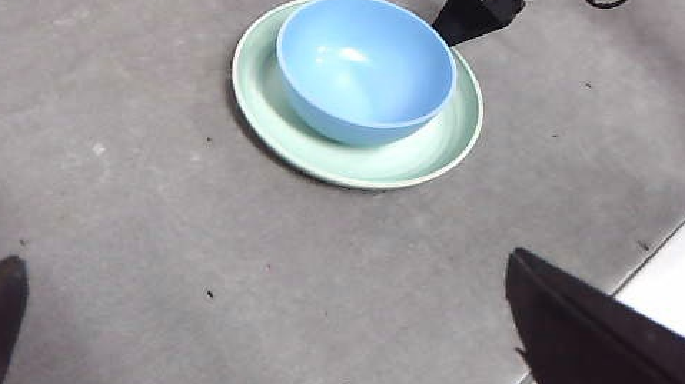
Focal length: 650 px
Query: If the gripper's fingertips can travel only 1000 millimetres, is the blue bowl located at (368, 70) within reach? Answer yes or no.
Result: yes
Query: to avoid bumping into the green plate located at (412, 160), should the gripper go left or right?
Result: left
